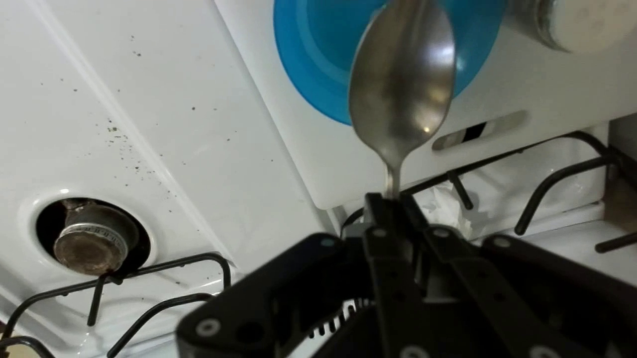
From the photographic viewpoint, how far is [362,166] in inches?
11.59

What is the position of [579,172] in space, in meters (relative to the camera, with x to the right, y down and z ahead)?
(0.185, -0.006, 0.262)

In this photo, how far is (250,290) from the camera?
97mm

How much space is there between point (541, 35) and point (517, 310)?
0.141 metres

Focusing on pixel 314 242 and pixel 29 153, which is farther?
pixel 29 153

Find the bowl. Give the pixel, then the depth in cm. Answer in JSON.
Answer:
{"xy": [308, 64], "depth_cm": 22.7}

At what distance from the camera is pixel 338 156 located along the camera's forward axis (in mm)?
288

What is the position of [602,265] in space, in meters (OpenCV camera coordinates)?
(0.246, 0.075, 0.320)

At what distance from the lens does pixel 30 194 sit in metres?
0.325

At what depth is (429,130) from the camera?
6.25 inches

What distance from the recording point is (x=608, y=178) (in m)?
0.335

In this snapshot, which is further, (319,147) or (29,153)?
(29,153)

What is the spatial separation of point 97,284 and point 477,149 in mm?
362

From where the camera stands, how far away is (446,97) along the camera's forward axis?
154 mm

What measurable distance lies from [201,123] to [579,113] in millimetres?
285

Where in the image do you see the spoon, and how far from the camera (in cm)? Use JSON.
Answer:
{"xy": [402, 94], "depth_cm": 15.4}

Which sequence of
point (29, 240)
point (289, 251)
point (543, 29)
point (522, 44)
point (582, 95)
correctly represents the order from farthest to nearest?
point (29, 240) > point (582, 95) > point (522, 44) > point (543, 29) > point (289, 251)

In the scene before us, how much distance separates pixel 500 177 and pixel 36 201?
425 millimetres

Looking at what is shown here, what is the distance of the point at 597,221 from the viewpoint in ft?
1.138
